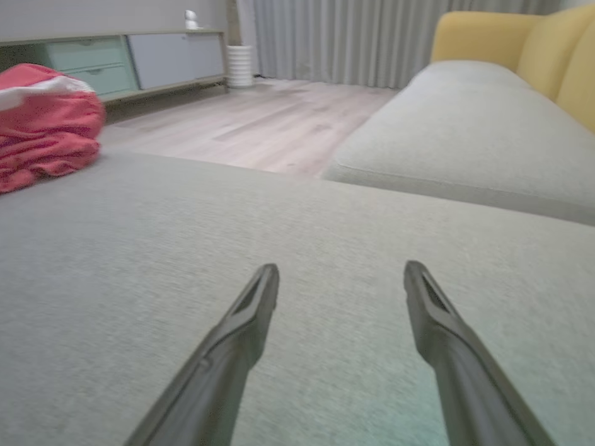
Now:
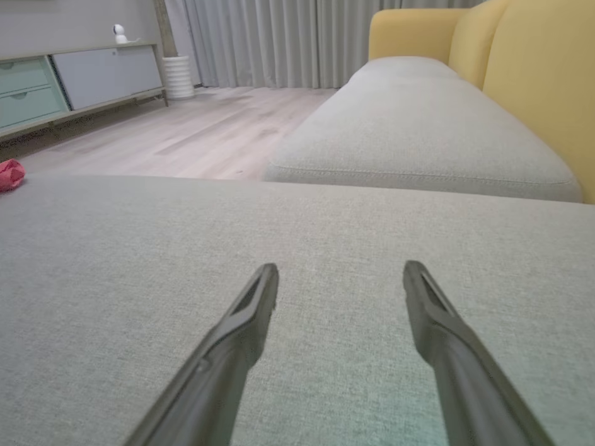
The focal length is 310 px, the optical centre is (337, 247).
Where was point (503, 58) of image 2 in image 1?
[585, 72]
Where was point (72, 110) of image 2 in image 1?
[140, 89]
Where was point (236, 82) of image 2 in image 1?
[293, 75]
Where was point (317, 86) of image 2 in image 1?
[374, 85]
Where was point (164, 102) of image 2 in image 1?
[224, 90]
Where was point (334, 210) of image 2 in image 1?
[417, 223]
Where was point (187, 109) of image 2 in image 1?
[245, 98]
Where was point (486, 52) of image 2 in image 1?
[564, 63]
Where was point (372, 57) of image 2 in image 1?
[435, 59]
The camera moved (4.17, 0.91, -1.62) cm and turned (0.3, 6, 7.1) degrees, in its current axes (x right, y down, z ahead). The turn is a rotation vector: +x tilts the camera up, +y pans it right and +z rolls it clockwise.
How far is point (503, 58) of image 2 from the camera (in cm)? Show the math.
Match in image 1: (585, 72)
Lens distortion: too large to triangulate
Depth by eye: about 105.9 cm
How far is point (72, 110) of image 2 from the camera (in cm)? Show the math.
Match in image 1: (140, 89)
Lens distortion: too large to triangulate
Depth by eye: about 190.5 cm
